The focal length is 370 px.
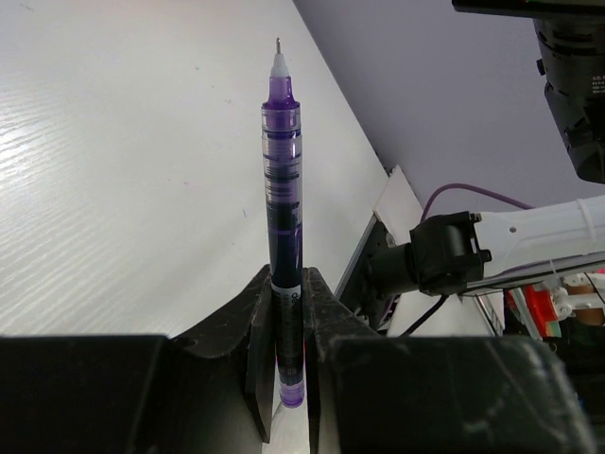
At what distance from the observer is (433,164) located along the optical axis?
70.0 centimetres

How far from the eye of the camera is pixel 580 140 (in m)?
0.21

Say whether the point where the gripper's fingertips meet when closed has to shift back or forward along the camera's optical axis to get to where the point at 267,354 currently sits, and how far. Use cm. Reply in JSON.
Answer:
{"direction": "back", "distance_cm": 6.5}

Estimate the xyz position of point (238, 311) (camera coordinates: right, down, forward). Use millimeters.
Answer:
(-17, 20, 95)

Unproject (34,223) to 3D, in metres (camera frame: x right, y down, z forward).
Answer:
(-0.158, -0.005, 0.213)

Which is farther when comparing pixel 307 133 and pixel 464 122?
pixel 464 122

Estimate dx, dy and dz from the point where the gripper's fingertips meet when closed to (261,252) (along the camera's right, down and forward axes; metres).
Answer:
(-0.036, 0.003, 0.207)

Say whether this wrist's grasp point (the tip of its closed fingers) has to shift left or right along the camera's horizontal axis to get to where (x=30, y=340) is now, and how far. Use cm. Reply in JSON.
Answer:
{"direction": "left", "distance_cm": 2.0}

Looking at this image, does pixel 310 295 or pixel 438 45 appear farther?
pixel 438 45

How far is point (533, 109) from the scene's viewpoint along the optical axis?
589 millimetres

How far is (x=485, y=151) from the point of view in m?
0.65

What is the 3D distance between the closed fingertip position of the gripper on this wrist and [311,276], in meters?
0.03

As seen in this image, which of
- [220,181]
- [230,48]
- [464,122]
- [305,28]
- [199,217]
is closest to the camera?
[199,217]

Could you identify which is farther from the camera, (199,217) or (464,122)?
(464,122)

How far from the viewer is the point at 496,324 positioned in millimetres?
965

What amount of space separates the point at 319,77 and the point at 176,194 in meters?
0.37

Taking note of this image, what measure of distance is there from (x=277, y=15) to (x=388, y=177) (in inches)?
13.21

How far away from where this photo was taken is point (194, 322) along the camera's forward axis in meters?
0.28

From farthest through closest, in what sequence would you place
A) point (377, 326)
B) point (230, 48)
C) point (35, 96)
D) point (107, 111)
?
point (377, 326) → point (230, 48) → point (107, 111) → point (35, 96)

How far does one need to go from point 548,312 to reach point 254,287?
144.4cm

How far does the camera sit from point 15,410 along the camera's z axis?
1.20 inches

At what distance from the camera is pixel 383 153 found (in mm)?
726

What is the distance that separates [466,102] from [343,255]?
369 millimetres

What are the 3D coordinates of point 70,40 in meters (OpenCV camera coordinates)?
(-0.170, -0.139, 0.264)

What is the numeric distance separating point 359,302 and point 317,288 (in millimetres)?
355

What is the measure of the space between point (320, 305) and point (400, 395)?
0.225 feet

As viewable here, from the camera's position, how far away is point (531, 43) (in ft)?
1.80
